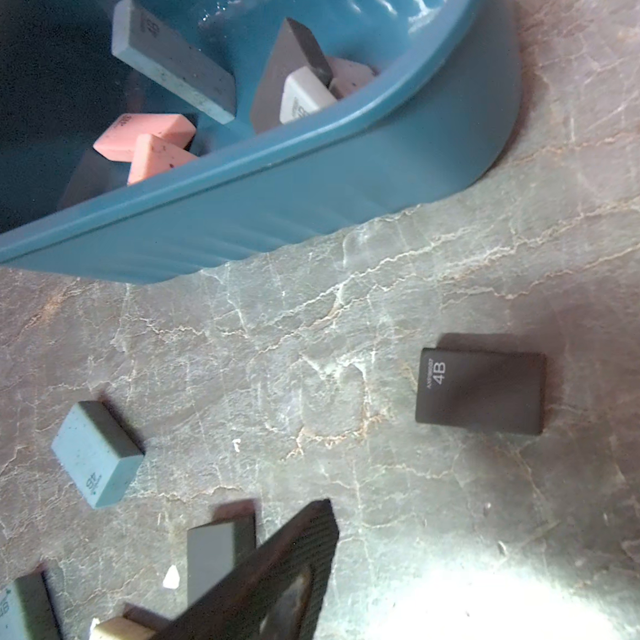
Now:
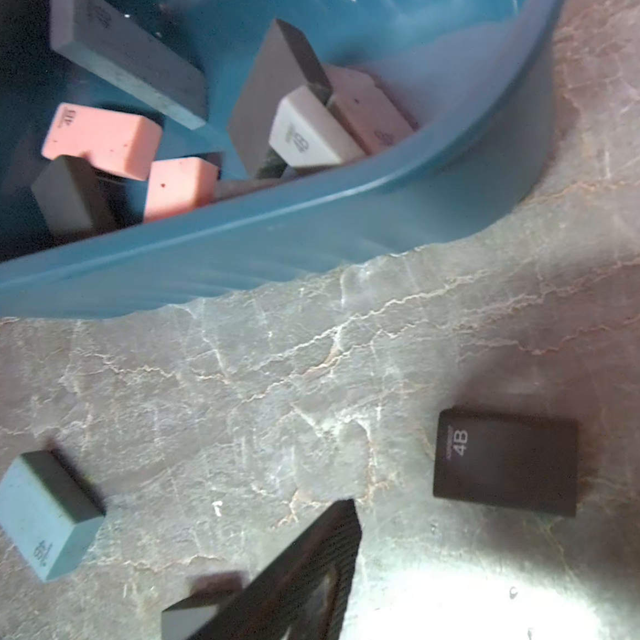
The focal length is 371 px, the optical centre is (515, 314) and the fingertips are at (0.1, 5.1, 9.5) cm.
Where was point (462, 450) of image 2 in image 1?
[441, 379]
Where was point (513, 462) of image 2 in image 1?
[486, 389]
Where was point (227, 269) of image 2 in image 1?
[243, 225]
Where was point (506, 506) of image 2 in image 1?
[480, 430]
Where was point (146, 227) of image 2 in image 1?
[172, 173]
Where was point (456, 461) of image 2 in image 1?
[435, 389]
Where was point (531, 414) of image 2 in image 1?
[503, 351]
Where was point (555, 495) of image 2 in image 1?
[523, 417]
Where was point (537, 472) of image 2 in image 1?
[507, 398]
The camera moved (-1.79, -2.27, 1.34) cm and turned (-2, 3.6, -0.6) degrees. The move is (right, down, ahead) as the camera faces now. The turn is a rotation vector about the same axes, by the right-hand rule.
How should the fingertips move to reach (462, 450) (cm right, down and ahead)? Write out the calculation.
In image 1: (441, 379)
Lens distortion: small
With the camera's turn undone = (441, 379) rotated by (2, -3.6, 0.6) degrees = (416, 366)
Shift in y = 366 - 450 = -84 px
Pixels from centre = 366 - 314 = 52 px
Depth = (focal length · move down - pixels from centre · move ahead) / shift = (371 · (-2.27) - 52 · 1.34) / (-84) = (-842.17 - 69.68) / (-84) = -911.85 / (-84) = 10.9 cm
Right of the camera ≈ -1.6 cm
Down from the camera ≈ 3.7 cm
Offset = (right, down, depth) - fingertips = (-1.6, 3.7, 10.9) - (0.1, 5.1, 9.5) = (-1.7, -1.4, 1.4) cm
Between the fingers? no
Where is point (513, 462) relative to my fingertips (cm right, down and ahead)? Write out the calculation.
In image 1: (486, 389)
Lens distortion: small
With the camera's turn undone = (486, 389) rotated by (2, -3.6, 0.6) degrees = (462, 376)
Shift in y = 376 - 462 = -86 px
Pixels from centre = 376 - 314 = 62 px
Depth = (focal length · move down - pixels from centre · move ahead) / shift = (371 · (-2.27) - 62 · 1.34) / (-86) = (-842.17 - 83.08) / (-86) = -925.25 / (-86) = 10.8 cm
Right of the camera ≈ 0.0 cm
Down from the camera ≈ 4.0 cm
Offset = (right, down, depth) - fingertips = (0.0, 4.0, 10.8) - (0.1, 5.1, 9.5) = (-0.1, -1.1, 1.3) cm
Between the fingers? no
